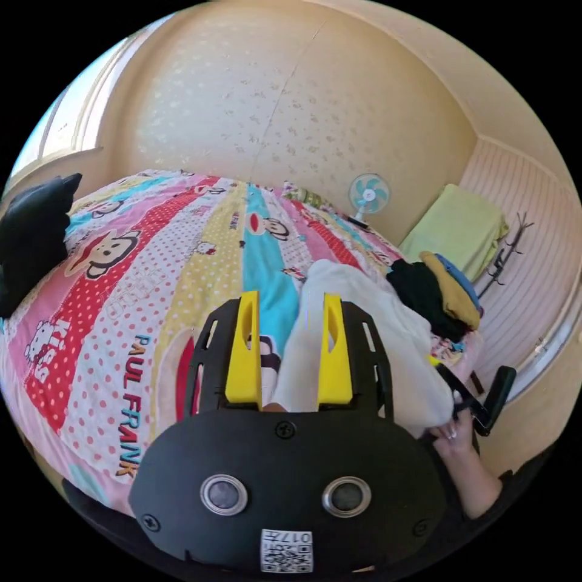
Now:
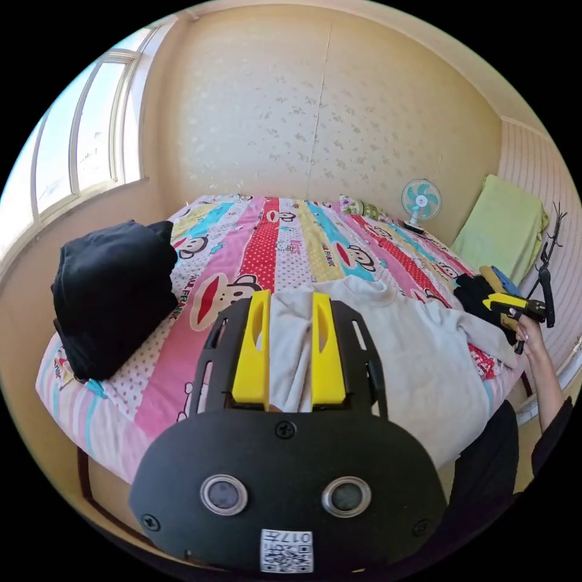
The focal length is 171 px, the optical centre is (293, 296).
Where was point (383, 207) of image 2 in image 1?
[329, 199]
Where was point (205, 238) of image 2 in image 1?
[122, 202]
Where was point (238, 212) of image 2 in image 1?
[169, 183]
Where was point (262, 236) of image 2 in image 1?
[176, 202]
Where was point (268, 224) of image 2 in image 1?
[192, 194]
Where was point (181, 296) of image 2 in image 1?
[72, 247]
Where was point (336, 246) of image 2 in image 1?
[250, 215]
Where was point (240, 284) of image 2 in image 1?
[124, 237]
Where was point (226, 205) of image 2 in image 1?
[163, 178]
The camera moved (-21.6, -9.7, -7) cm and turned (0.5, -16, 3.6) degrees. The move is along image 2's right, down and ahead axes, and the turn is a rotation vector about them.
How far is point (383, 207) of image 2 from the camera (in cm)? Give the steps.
Same point in image 1: (329, 199)
Lens distortion: too large to triangulate
Depth by eye ≈ 157.6 cm
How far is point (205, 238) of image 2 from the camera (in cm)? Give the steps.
Same point in image 1: (122, 202)
Lens distortion: too large to triangulate
Depth by eye ≈ 72.6 cm
